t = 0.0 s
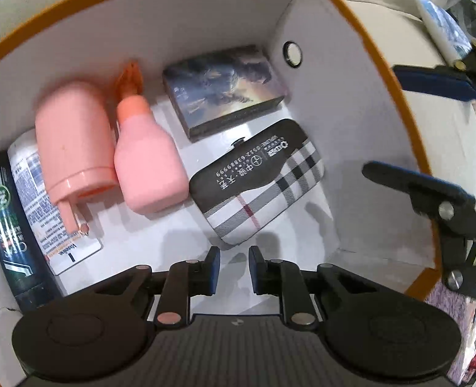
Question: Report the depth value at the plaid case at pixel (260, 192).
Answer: 15.4cm.

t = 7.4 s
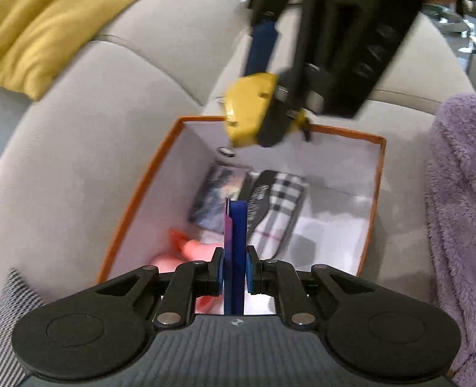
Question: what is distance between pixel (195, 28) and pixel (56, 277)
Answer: 63.0cm.

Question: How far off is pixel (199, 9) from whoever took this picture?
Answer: 45.5cm.

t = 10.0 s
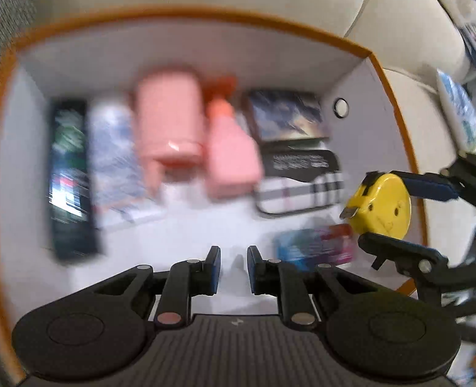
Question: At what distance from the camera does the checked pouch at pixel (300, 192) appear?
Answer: 20.2cm.

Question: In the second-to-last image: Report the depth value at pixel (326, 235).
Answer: 27.2cm.

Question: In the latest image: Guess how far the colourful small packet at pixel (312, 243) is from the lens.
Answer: 20.0cm.

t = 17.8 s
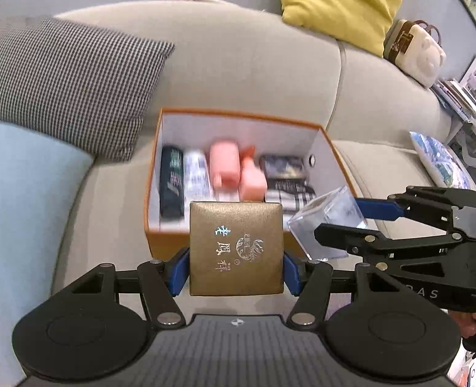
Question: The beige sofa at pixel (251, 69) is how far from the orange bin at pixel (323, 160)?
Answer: 26.8cm.

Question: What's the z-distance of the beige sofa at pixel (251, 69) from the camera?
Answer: 46.0cm.

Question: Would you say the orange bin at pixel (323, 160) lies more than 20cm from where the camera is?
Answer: Yes.

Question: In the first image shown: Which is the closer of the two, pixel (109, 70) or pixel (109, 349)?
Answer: Pixel (109, 349).

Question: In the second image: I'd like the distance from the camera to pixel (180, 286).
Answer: 7.8cm.

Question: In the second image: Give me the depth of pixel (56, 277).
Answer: 28.6cm.

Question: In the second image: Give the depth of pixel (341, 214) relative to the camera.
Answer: 27.4cm.

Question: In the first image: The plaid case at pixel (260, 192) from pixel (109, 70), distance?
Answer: 13.1cm.

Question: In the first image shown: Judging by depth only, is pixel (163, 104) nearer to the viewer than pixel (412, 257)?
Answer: No.

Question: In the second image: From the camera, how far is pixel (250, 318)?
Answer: 6.0cm.

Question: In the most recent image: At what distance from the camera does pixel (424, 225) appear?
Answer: 45.2cm.

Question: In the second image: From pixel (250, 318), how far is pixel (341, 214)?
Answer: 25.1cm.

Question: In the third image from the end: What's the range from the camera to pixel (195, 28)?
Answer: 45.4cm.

